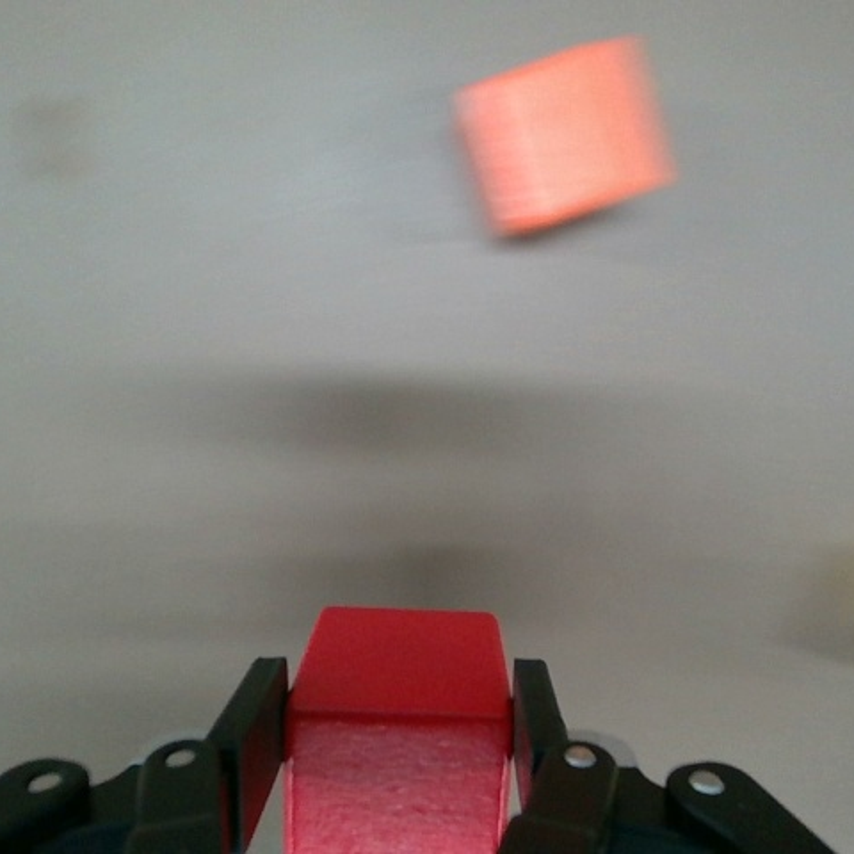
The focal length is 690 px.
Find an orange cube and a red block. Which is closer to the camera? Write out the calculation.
Orange cube: pixel (564, 132), depth: about 23.1 cm
Red block: pixel (397, 710), depth: about 14.7 cm
Depths: 14.7 < 23.1
Closer: red block
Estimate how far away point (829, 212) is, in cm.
28.5
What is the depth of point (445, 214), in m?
0.277
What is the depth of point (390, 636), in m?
0.174
